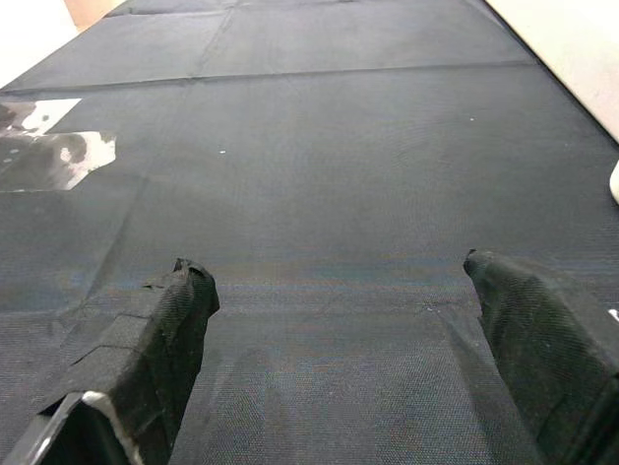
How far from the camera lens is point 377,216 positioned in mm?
220

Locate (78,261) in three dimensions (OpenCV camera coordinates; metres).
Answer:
(-0.121, 0.015, 0.212)

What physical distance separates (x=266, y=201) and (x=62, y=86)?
318 millimetres

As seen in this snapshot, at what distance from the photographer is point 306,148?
0.924 ft

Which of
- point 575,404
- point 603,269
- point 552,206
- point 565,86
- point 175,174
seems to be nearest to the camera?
point 575,404

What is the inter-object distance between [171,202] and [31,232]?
0.079 metres

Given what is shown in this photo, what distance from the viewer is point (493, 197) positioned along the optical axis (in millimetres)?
224

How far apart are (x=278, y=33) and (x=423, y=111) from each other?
0.274 m

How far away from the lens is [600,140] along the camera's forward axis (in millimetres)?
260

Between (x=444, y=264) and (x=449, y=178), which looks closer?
(x=444, y=264)

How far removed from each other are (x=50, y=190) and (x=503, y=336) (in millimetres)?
281

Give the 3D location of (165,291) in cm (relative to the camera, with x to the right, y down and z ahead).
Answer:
(-2.9, 1.2, 8.1)

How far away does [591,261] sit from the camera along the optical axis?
0.599ft

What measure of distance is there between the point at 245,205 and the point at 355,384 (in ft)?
0.419

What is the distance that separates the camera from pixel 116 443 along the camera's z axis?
0.204 ft

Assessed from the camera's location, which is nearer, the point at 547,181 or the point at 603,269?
the point at 603,269

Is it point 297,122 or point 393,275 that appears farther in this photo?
point 297,122

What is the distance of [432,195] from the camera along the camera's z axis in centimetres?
23.0

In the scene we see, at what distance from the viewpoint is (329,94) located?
1.150 feet

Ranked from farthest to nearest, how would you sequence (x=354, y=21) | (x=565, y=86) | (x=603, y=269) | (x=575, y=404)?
1. (x=354, y=21)
2. (x=565, y=86)
3. (x=603, y=269)
4. (x=575, y=404)

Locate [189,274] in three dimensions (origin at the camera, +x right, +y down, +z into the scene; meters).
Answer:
(-0.027, 0.009, 0.090)

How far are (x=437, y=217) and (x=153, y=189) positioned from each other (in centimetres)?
17.4

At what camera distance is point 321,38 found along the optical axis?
1.543 feet
